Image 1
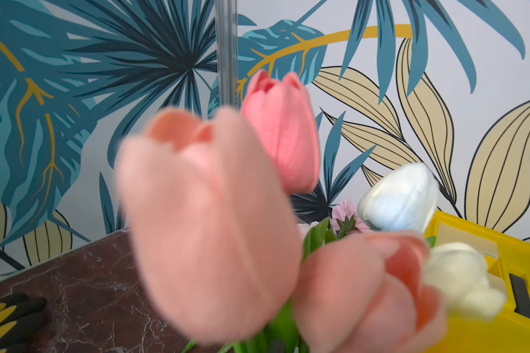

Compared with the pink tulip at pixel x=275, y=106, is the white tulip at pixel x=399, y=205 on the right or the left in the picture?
right
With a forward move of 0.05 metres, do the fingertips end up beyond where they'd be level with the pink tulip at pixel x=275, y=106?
yep
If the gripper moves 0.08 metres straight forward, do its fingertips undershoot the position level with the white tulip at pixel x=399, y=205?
nope
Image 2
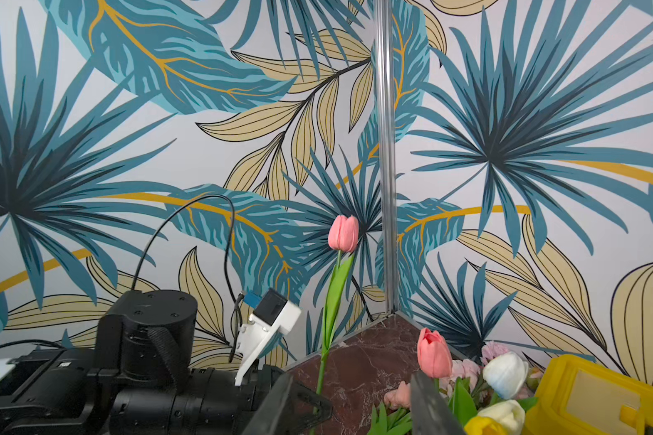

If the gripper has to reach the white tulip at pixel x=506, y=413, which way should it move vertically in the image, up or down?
down
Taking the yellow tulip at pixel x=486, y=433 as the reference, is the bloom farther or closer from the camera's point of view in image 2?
farther
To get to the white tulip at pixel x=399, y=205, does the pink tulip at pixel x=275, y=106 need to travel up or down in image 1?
down
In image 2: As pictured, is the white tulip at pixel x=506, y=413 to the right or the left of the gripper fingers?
right
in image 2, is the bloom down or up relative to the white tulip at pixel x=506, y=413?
up
